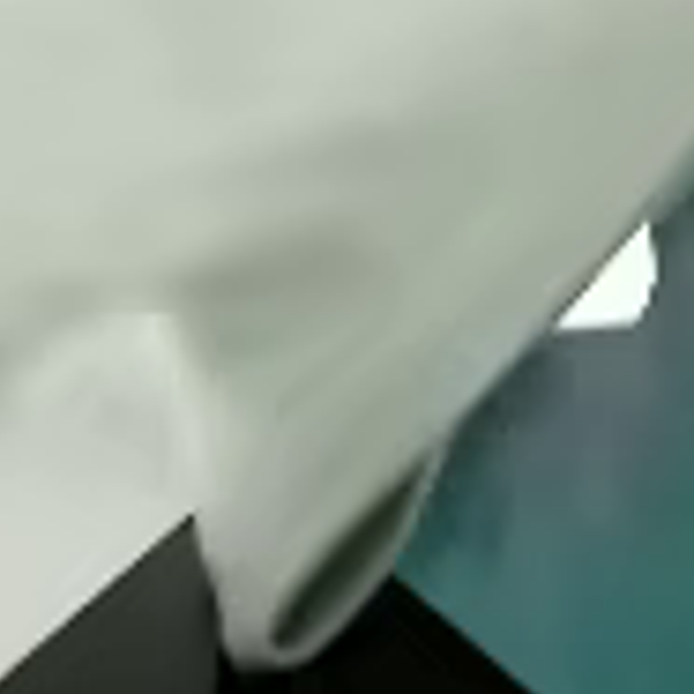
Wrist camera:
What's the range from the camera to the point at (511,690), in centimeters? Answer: 12.4 cm
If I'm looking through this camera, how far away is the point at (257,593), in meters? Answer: 0.145 m
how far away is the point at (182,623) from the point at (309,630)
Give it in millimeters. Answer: 10 mm
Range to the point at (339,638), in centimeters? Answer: 13.2 cm
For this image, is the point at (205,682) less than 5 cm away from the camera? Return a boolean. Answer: false
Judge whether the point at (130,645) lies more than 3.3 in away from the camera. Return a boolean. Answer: true
